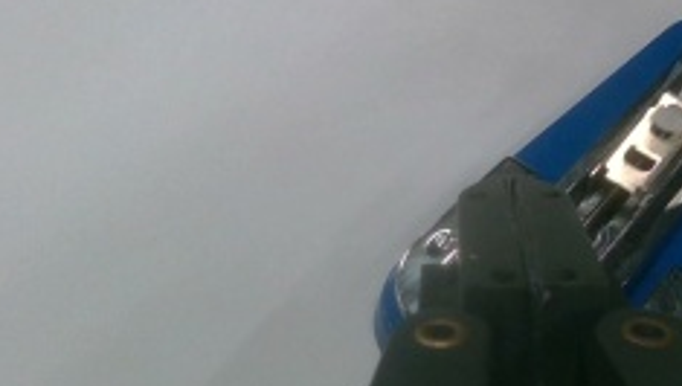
distance from the spot at pixel (21, 349) to the spot at pixel (213, 364)? [cm] No need to be exact.
Answer: 4 cm or so.
Distance of the spot at pixel (323, 13) from camera < 8 cm?
Answer: No.
As seen in the photo, which lies farther from the camera: the spot at pixel (123, 268) or the spot at pixel (506, 297)?
Answer: Looks like the spot at pixel (123, 268).
Estimate the distance from the camera to the spot at pixel (213, 364). [cm] No need to be exact.
Answer: Estimated at 14 cm.
is the spot at pixel (21, 349) nearer to camera compared to the spot at pixel (33, 117)
Answer: Yes.
What's the depth to the spot at pixel (282, 361)? [cm] No need to be exact.
Answer: Around 14 cm.
